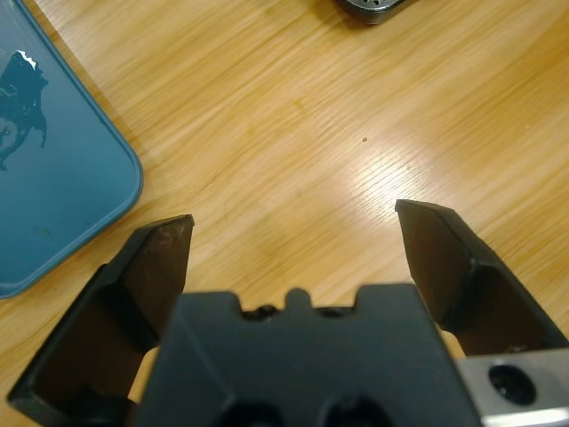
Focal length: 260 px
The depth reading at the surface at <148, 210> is 21.1 centimeters.
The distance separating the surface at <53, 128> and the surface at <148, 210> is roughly 9.3 centimeters.
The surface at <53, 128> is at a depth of 19.9 centimeters.
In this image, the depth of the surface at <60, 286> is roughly 21.0 centimeters.
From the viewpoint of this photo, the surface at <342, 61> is 21.0 centimeters away.
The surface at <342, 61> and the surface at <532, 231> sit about 22.1 centimeters from each other.
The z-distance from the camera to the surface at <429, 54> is 21.3 centimeters.
